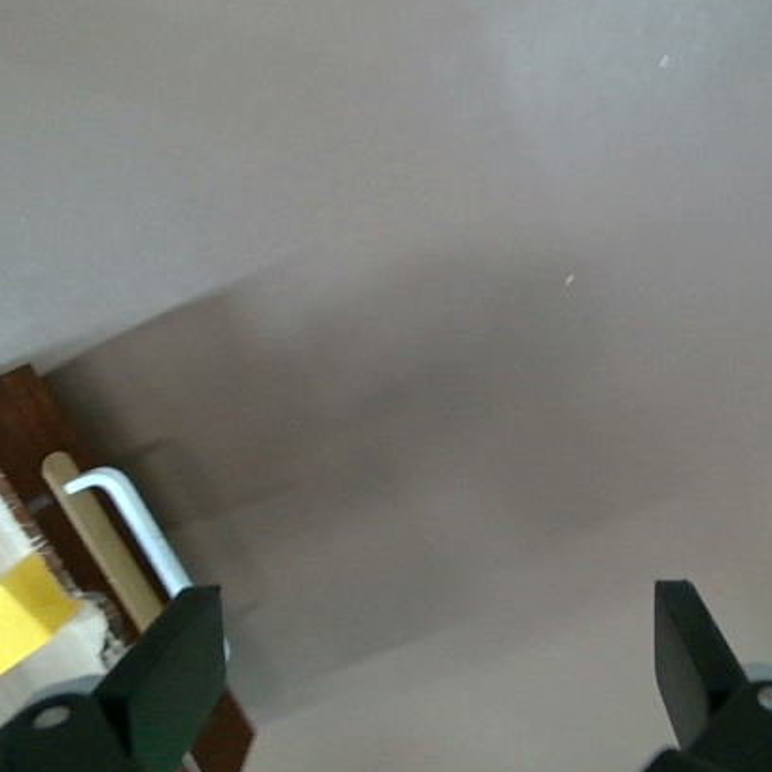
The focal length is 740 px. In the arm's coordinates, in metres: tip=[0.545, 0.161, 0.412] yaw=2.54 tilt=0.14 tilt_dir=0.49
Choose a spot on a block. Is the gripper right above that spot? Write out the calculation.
Block: at (10, 614)
Spot straight below the gripper: (503, 281)
Gap right in the picture: about -0.307 m
Gap up in the picture: about -0.183 m
Picture right, in the arm's axes = (cos(yaw), sin(yaw)) = (cos(2.54), sin(2.54)) = (-0.824, 0.566)
Picture up, in the arm's axes = (-sin(yaw), cos(yaw)) = (-0.566, -0.824)
Move = gap right * picture right + gap up * picture up = -0.307 * (-0.824, 0.566) + (-0.183) * (-0.566, -0.824) = (0.357, -0.023) m
Goal = tip + move = (0.545, 0.161) + (0.357, -0.023) = (0.902, 0.138) m
Length of the move = sqrt(0.357^2 + (-0.023)^2) = 0.358 m
Lined up (within 0.02 m)? 0.358 >= 0.02, so no
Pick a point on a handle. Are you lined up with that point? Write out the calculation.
Handle: at (150, 536)
Spot straight below the gripper: (503, 281)
Gap right in the picture: about -0.224 m
Gap up in the picture: about -0.142 m
Picture right, in the arm's axes = (cos(yaw), sin(yaw)) = (cos(2.54), sin(2.54)) = (-0.824, 0.566)
Picture up, in the arm's axes = (-sin(yaw), cos(yaw)) = (-0.566, -0.824)
Move = gap right * picture right + gap up * picture up = -0.224 * (-0.824, 0.566) + (-0.142) * (-0.566, -0.824) = (0.265, -0.010) m
Goal = tip + move = (0.545, 0.161) + (0.265, -0.010) = (0.810, 0.151) m
Length of the move = sqrt(0.265^2 + (-0.010)^2) = 0.265 m
Lined up (within 0.02 m)? 0.265 >= 0.02, so no
